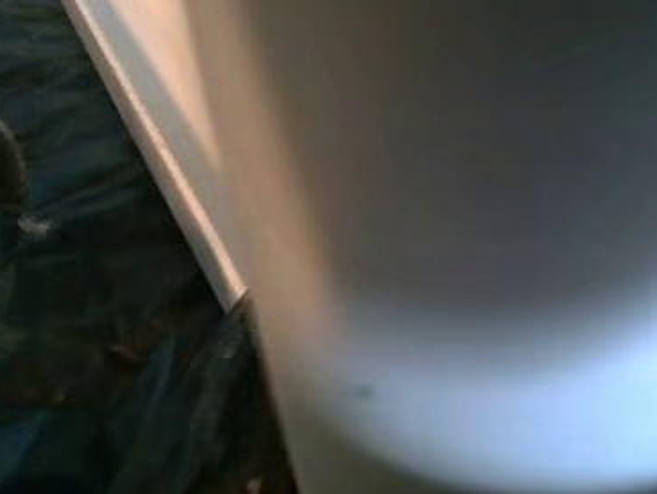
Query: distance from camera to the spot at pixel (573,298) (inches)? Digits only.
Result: 2.3
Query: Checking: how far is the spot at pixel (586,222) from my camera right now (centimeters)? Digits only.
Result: 5.7
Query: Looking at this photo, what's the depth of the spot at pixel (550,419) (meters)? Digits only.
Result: 0.061
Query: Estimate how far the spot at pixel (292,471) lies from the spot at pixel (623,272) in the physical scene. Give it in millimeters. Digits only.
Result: 35
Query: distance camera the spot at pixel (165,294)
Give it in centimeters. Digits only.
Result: 17.5
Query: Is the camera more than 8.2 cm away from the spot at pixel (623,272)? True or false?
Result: false
